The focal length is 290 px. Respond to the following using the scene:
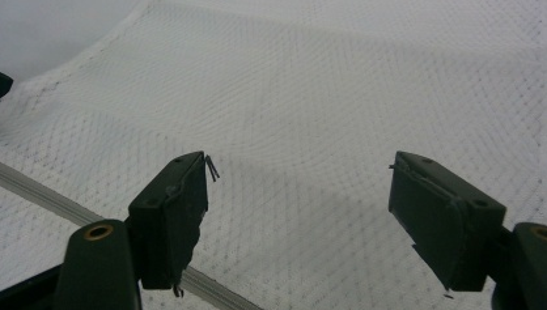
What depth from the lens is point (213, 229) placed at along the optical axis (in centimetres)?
16.7

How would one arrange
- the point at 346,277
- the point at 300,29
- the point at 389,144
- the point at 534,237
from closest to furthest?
the point at 534,237 → the point at 346,277 → the point at 389,144 → the point at 300,29

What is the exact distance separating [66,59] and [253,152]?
22.7cm

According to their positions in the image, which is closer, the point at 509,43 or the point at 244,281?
the point at 244,281

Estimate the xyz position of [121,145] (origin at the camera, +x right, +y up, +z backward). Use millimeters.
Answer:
(-112, 7, -208)

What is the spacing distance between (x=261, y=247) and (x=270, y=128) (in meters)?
0.086

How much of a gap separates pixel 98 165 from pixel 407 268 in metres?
0.206

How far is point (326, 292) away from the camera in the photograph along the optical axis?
144 millimetres

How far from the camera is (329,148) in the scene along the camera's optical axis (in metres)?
0.193

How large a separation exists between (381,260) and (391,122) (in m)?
0.098

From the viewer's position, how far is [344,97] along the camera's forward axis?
0.218 meters

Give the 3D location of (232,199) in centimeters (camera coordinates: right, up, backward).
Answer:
(-2.6, -2.8, -17.7)

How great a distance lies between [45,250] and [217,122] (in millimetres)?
132

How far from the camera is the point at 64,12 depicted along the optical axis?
331 millimetres

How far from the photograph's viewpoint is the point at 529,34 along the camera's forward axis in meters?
0.237

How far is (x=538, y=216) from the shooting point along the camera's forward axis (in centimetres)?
15.7

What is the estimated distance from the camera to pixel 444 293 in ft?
0.457

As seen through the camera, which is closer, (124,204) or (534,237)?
(534,237)

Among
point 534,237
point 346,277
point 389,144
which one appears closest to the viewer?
point 534,237

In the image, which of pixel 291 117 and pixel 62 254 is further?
pixel 291 117

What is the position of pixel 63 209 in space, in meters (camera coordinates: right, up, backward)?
(-0.135, -0.035, -0.181)

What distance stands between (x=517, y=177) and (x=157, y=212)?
0.669ft

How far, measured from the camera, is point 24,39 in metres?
0.303
